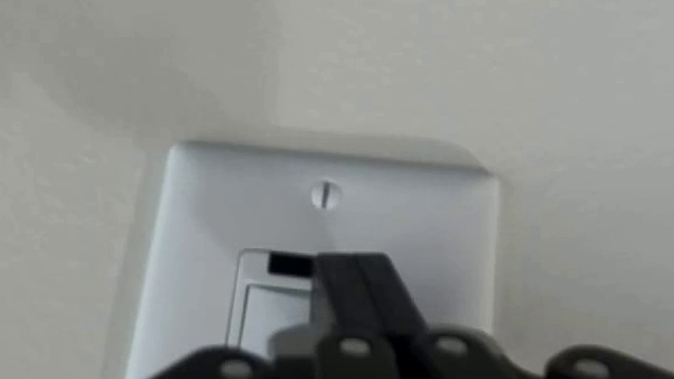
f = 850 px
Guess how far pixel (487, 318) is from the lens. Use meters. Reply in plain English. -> From where the picture was taken, pixel (487, 318) is about 0.191 meters away.
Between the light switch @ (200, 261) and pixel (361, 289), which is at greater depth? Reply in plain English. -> For the light switch @ (200, 261) versus pixel (361, 289), the deeper object is the light switch @ (200, 261).
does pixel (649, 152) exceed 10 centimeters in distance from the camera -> yes
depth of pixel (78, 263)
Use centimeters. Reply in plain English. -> From the viewpoint of this photo, pixel (78, 263) is 19.4 centimeters away.
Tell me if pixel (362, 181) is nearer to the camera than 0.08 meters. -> no
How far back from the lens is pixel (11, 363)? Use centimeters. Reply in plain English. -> The z-distance from the camera to pixel (11, 363) is 18.6 centimeters.
